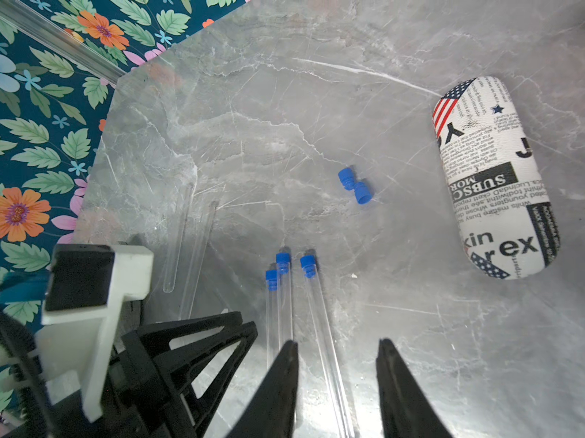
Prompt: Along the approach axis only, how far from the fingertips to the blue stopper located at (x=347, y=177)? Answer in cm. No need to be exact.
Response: Looks like 19 cm.

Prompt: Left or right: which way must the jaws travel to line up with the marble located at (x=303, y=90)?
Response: Left, I think.

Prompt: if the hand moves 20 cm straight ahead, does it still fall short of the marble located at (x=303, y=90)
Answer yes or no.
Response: Yes

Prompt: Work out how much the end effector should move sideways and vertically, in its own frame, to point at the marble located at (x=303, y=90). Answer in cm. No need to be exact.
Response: Shift 4 cm left and 8 cm up.

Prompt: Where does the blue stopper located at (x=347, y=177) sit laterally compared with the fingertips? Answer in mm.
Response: 17 mm right.

